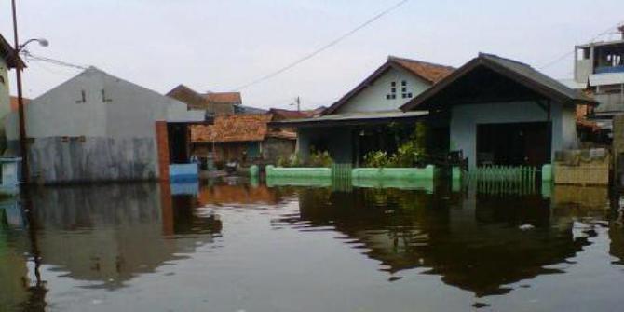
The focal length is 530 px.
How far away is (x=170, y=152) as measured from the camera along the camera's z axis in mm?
29859

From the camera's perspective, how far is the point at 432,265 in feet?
24.8

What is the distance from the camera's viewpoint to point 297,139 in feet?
97.1

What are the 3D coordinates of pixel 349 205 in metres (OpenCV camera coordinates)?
(1.06, 1.39, 14.88)

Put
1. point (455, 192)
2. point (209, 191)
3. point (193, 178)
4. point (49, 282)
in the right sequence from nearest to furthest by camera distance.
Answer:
point (49, 282) → point (455, 192) → point (209, 191) → point (193, 178)

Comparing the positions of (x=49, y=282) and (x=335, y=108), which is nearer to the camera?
(x=49, y=282)

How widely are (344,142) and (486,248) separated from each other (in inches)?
830

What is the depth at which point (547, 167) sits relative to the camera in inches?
770

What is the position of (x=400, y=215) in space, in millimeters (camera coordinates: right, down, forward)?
(2099, 1422, 12570)

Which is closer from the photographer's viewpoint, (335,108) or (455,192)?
(455,192)

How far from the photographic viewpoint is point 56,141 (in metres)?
25.3

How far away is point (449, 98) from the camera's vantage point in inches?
919

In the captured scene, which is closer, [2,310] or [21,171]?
[2,310]

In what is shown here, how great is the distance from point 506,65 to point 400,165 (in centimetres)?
615

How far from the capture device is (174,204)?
1636 centimetres

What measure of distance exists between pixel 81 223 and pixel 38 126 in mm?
14654

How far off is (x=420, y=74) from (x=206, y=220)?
57.6ft

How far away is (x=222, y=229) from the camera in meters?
11.2

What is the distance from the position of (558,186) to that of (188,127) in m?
21.5

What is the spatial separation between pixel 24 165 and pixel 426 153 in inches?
722

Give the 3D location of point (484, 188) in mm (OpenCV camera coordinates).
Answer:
(6065, 1144, 18500)

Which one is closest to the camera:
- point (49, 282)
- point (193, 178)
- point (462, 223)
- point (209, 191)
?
point (49, 282)

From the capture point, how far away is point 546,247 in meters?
8.62
